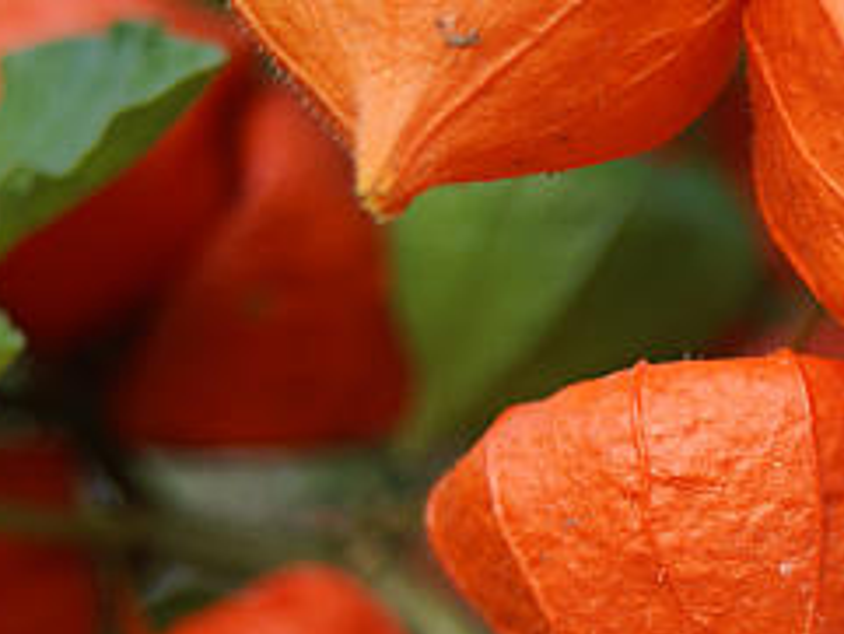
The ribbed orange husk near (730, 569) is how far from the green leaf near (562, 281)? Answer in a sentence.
The actual distance between the green leaf near (562, 281) and the ribbed orange husk near (730, 569) is close to 11.8 cm.
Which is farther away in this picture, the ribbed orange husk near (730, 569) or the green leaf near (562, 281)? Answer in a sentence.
From the camera's viewpoint, the farther of the ribbed orange husk near (730, 569) and the green leaf near (562, 281) is the green leaf.
